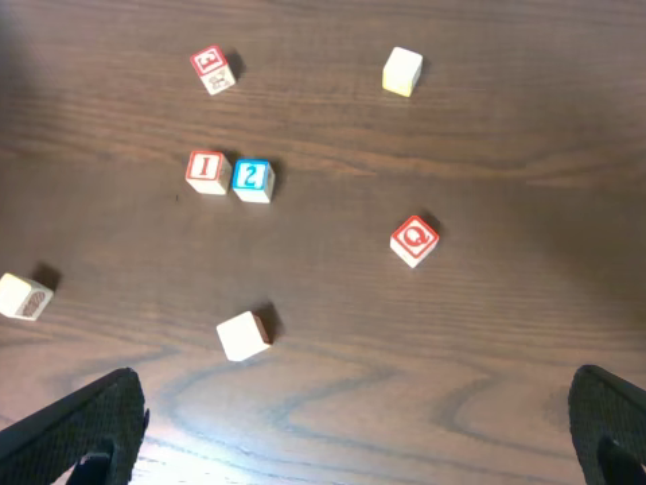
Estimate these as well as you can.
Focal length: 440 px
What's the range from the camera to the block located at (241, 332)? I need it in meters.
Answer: I'd say 0.358 m.
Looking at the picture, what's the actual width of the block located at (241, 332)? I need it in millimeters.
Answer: Somewhere near 36 mm.
